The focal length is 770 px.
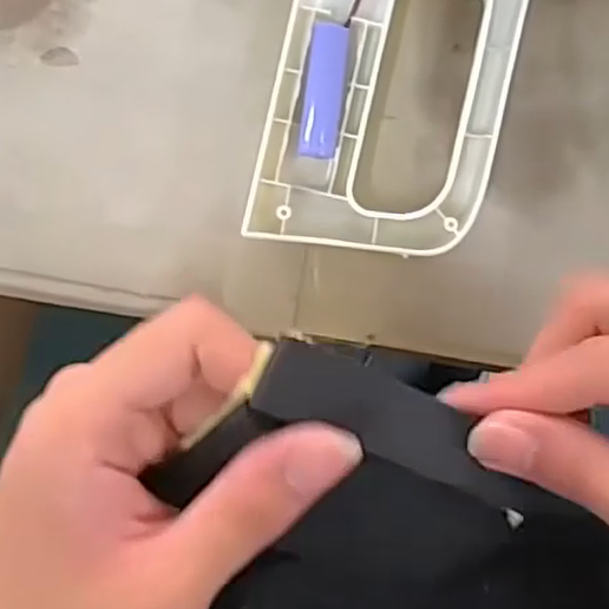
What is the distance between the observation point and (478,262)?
0.309 metres

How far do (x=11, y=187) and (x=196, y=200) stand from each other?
70 millimetres

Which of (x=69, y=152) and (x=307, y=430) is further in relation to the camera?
(x=69, y=152)

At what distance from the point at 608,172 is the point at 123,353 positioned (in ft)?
0.675

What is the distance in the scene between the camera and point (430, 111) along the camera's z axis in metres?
0.302

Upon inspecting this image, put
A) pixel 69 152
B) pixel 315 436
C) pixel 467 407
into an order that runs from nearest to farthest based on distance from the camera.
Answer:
pixel 315 436 → pixel 467 407 → pixel 69 152

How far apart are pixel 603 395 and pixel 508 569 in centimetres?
20.0

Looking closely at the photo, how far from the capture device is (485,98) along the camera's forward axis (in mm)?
291

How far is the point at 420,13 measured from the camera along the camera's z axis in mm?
296

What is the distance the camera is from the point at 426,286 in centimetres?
31.4

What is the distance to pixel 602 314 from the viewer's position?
226 mm

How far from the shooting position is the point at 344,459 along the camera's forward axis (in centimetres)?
20.3

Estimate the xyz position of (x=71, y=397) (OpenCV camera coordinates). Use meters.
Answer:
(-0.058, 0.022, 0.211)

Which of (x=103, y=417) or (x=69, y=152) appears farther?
(x=69, y=152)

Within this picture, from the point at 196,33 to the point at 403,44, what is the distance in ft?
0.274

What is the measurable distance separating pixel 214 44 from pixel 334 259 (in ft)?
0.326

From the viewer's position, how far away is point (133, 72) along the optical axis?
12.00 inches

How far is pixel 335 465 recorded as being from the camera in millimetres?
203

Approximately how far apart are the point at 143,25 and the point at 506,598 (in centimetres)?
30.5

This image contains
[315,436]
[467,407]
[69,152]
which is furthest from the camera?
[69,152]

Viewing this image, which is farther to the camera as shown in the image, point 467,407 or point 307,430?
point 467,407

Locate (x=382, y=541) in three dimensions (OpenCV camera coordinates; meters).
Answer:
(0.039, 0.109, 0.387)

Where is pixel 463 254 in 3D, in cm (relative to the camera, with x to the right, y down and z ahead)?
(6.5, -2.1, 31.0)
